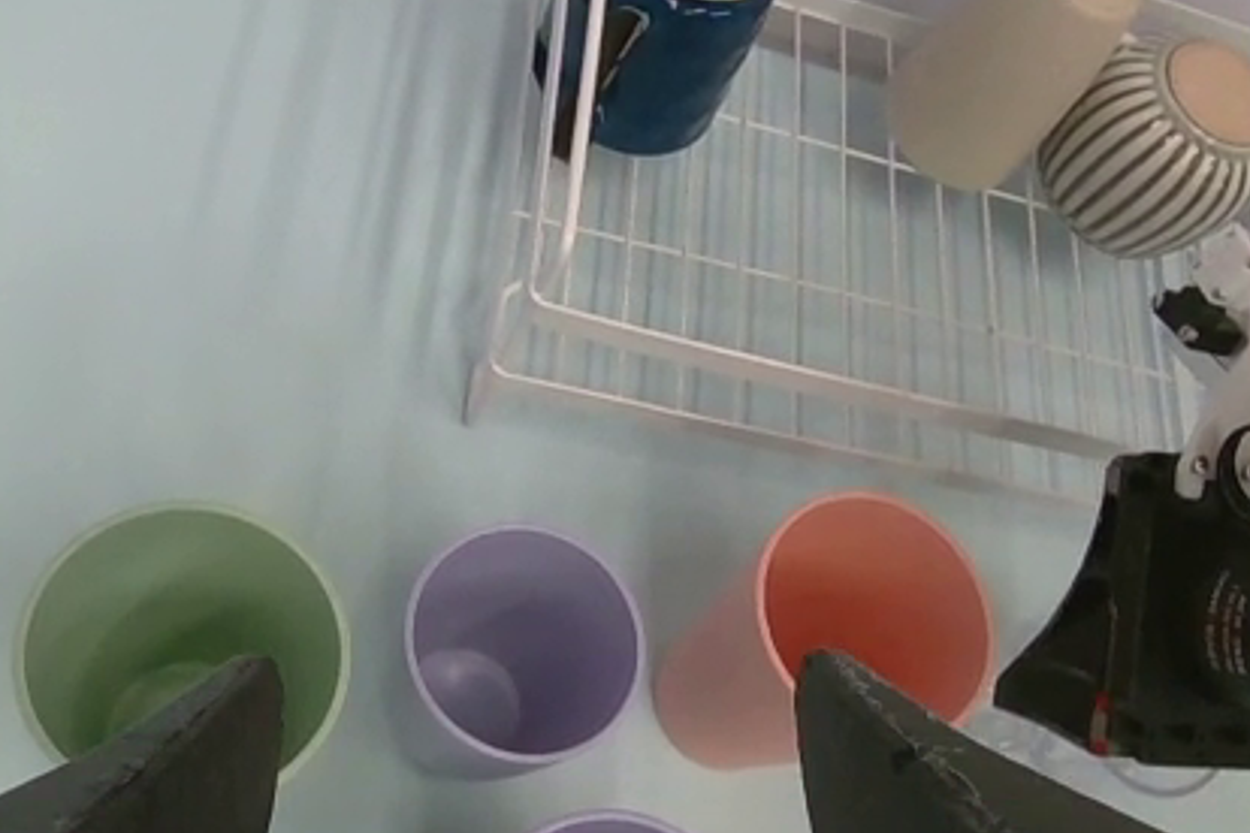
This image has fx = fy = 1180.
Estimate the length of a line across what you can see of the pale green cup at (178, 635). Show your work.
Physical size ≈ 8.5 cm
Edge pixels: (26, 623), (348, 650)
Size in pixels = √((348 - 26)² + (650 - 623)²) = 323 px
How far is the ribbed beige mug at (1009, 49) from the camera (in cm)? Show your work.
Physical size ≈ 6.5 cm
Edge pixels: (963, 7), (1070, 105)
Size in pixels = √((1070 - 963)² + (105 - 7)²) = 145 px
Distance from the camera = focal length × physical size / size in pixels = 1180 × 6.5 / 145 = 52.9 cm
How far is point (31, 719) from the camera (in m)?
0.298
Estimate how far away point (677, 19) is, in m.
0.459
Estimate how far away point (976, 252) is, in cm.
62.6
